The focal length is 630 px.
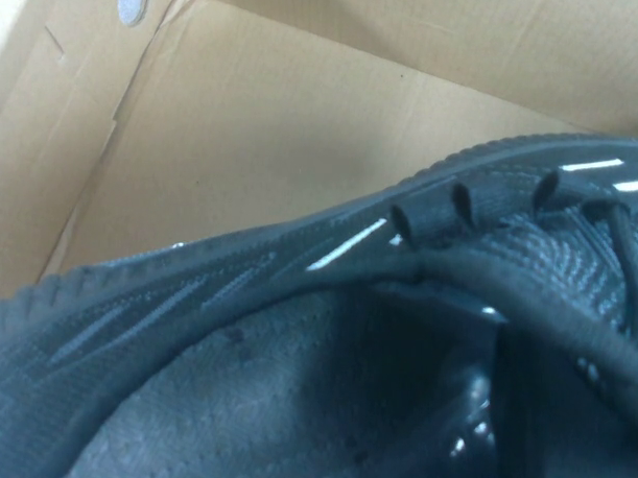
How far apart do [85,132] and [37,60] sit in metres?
0.063

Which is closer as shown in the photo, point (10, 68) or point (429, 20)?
point (10, 68)

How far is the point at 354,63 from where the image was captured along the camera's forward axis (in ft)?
1.131

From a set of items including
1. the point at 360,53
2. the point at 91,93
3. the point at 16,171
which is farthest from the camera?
the point at 360,53

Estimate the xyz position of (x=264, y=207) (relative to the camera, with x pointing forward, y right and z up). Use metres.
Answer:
(0.332, -0.029, 0.017)

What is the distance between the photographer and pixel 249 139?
0.339 meters

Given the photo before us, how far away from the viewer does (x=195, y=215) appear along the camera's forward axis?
0.333 meters

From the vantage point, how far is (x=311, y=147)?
337 millimetres

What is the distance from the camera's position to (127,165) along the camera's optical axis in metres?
0.339

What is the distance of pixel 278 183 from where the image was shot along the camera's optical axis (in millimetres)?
334

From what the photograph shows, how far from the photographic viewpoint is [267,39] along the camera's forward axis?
0.349 meters

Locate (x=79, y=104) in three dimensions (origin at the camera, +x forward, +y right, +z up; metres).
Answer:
(0.302, -0.114, 0.064)

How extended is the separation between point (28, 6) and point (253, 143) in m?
0.130

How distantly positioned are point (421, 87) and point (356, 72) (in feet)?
0.117

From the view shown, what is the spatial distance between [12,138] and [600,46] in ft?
0.812

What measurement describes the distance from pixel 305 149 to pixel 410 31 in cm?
7.9

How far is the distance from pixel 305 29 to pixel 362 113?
0.186 ft

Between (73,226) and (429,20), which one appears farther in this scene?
(73,226)

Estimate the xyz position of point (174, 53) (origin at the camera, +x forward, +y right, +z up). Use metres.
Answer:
(0.349, -0.080, 0.102)

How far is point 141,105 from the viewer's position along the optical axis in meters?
0.344

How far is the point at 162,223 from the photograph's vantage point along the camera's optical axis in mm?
333

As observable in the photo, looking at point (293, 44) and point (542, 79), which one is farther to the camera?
point (293, 44)

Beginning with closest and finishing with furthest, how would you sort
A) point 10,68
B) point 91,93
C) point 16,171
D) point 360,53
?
point 10,68, point 16,171, point 91,93, point 360,53
